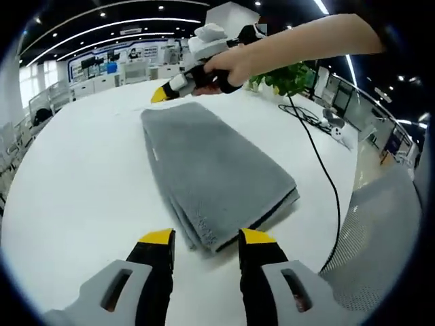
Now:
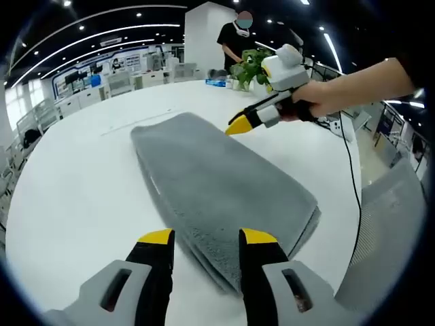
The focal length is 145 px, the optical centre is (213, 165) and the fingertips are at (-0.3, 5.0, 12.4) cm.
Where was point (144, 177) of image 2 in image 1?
[150, 159]
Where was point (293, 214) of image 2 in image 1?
[272, 191]
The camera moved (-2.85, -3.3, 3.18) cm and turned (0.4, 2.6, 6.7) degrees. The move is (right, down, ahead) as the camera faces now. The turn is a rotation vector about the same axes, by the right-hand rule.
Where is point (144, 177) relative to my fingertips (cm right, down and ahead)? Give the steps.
Match in image 1: (150, 159)
Lens distortion: too large to triangulate
Estimated depth ≈ 21.2 cm
Right of the camera ≈ -11.0 cm
Down from the camera ≈ 2.0 cm
Offset = (right, down, depth) − fingertips = (-11.0, 2.0, 21.2) − (-0.3, 5.0, 12.4) = (-10.7, -3.0, 8.8) cm
If I closed now, would that point be between the fingertips? no
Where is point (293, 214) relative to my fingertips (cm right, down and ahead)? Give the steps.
Match in image 1: (272, 191)
Lens distortion: too large to triangulate
Estimated depth ≈ 16.6 cm
Right of the camera ≈ 11.0 cm
Down from the camera ≈ 6.7 cm
Offset = (right, down, depth) − fingertips = (11.0, 6.7, 16.6) − (-0.3, 5.0, 12.4) = (11.3, 1.7, 4.2) cm
If I closed now, would that point be between the fingertips? no
